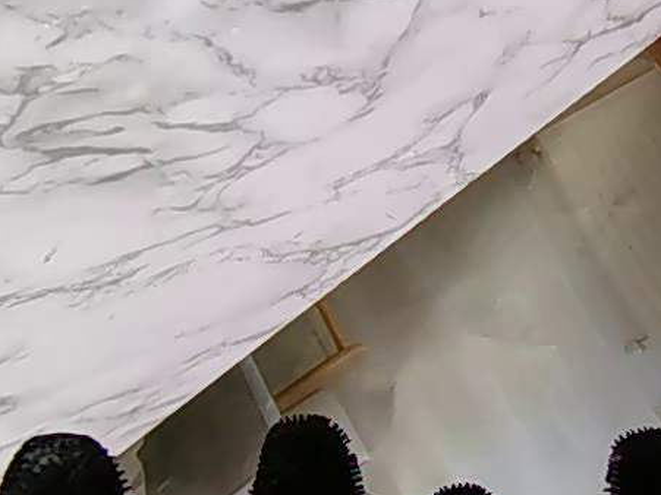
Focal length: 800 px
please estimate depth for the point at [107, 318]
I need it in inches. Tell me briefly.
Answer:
Maybe 14.7in.
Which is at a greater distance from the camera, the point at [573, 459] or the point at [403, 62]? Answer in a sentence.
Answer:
The point at [573, 459] lies farther out.
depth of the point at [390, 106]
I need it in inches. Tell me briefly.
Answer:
About 13.0in.
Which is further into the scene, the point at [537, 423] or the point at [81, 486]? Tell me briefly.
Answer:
Probably the point at [537, 423].
